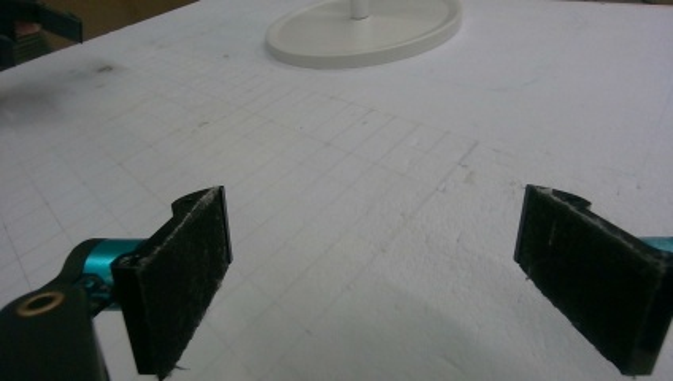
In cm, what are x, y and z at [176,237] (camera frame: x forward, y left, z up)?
(7.2, 3.3, -1.0)

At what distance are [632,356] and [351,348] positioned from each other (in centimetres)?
8.4

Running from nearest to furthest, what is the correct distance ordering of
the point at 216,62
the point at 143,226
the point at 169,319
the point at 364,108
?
the point at 169,319
the point at 143,226
the point at 364,108
the point at 216,62

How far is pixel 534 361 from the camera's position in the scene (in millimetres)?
113

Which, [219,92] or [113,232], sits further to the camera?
[219,92]

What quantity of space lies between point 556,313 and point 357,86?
0.208 m

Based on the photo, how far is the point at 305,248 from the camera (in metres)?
0.163

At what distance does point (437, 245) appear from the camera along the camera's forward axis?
153 mm

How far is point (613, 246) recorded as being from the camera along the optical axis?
6.5 cm

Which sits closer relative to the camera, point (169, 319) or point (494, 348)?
point (169, 319)

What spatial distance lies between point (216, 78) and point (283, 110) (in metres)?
0.112

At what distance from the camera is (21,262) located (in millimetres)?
184

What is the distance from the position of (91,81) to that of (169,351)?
16.83 inches

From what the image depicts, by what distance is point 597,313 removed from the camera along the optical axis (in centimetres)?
6.9

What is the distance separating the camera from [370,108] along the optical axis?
247mm

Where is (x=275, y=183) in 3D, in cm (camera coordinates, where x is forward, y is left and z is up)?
(20.1, 3.6, 0.4)

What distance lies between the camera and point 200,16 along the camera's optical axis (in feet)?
1.740

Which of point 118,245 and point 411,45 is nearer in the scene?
point 118,245

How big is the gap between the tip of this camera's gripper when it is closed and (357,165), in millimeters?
92

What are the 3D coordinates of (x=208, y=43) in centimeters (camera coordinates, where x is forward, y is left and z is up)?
(41.9, 15.7, 17.8)

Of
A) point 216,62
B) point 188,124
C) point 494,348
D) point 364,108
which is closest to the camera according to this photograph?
point 494,348

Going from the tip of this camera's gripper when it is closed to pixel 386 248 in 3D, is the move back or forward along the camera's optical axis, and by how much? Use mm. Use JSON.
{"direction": "forward", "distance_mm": 43}

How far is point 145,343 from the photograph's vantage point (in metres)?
0.061

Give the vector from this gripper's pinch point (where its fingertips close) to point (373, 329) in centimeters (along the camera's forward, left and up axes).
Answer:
(1.7, -0.5, -4.6)

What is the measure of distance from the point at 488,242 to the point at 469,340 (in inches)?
1.81

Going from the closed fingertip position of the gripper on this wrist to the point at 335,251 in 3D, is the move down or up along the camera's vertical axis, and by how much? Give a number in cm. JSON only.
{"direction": "down", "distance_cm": 2.2}

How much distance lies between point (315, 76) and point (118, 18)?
5.843 feet
